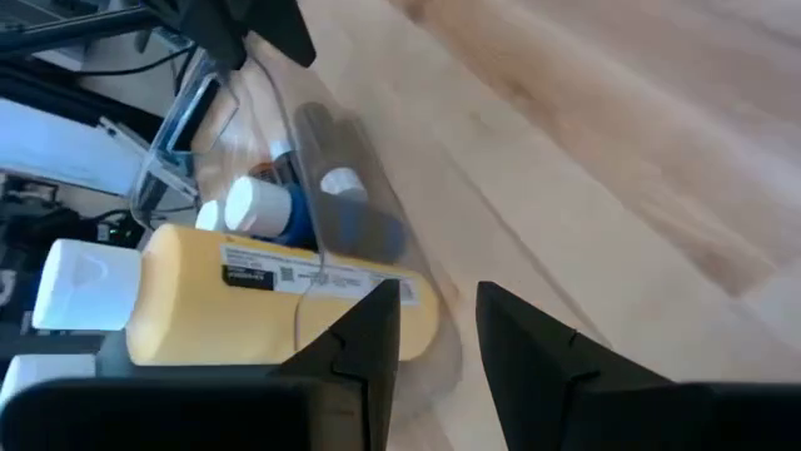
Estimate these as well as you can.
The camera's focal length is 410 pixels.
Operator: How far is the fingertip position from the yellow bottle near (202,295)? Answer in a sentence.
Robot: Distance from the claw tips to the yellow bottle near (202,295) is estimated at 7.8cm.
